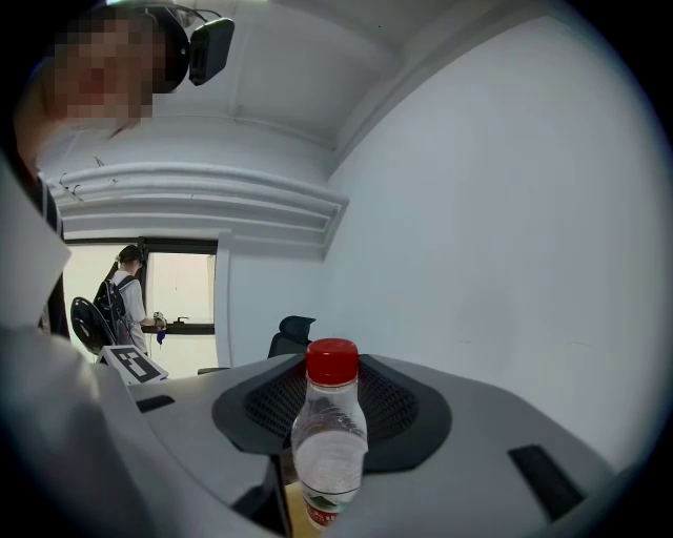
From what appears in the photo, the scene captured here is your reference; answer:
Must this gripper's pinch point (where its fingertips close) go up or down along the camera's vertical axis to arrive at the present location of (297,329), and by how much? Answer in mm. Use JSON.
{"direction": "down", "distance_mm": 337}

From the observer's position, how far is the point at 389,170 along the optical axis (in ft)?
3.014

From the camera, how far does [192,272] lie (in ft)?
4.312

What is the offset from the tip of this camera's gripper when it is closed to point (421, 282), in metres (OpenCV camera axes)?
(0.451, -0.010, 0.637)

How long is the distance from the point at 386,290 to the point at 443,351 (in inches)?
18.12

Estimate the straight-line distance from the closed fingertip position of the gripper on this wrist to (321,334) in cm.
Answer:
161.8

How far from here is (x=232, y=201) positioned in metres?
1.237

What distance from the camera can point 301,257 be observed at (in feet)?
5.325

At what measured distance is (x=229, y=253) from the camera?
50.37 inches

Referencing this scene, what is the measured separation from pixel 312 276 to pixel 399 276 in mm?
988

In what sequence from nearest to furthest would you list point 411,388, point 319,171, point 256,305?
point 411,388
point 256,305
point 319,171

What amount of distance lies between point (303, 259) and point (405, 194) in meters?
1.129

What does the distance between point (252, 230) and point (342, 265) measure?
0.914m

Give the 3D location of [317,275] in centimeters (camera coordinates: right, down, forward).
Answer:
(-16.7, 2.4, 168.5)

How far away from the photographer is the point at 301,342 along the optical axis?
0.987 meters

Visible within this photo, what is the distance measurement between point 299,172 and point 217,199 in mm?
934

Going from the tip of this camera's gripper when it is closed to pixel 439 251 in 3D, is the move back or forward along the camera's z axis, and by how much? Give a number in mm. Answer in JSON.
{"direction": "forward", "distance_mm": 558}

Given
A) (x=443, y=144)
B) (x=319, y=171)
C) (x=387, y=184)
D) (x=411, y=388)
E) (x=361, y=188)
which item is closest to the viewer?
(x=411, y=388)

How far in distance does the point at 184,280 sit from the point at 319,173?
1.893m

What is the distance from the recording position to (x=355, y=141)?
1447mm

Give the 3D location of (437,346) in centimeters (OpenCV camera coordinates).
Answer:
(49.1, 34.0, 63.1)

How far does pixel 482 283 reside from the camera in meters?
0.494

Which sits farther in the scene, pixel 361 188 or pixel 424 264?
pixel 361 188

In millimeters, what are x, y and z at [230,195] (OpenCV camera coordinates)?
(-833, -636, 1102)

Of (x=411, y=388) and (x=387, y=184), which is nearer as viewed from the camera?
(x=411, y=388)

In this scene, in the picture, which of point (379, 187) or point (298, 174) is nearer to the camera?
point (379, 187)

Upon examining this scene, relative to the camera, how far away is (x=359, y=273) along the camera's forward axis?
1.186 meters
